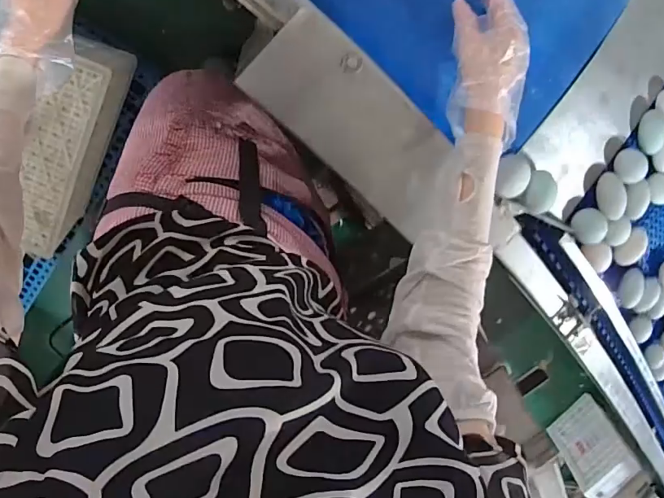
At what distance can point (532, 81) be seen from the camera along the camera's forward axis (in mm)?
525

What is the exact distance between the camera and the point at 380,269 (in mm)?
770

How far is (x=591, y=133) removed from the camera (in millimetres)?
589

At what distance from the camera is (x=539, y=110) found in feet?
1.78

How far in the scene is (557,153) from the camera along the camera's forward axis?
0.58m

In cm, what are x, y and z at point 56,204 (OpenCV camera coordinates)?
(-57.2, -8.5, 93.1)

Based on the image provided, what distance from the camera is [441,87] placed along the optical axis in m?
0.51

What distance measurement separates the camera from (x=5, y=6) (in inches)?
11.67

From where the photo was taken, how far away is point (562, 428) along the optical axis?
2307 mm

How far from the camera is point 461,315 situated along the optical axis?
42.3 cm

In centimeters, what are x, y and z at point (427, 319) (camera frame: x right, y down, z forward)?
(8.2, 6.0, 41.6)
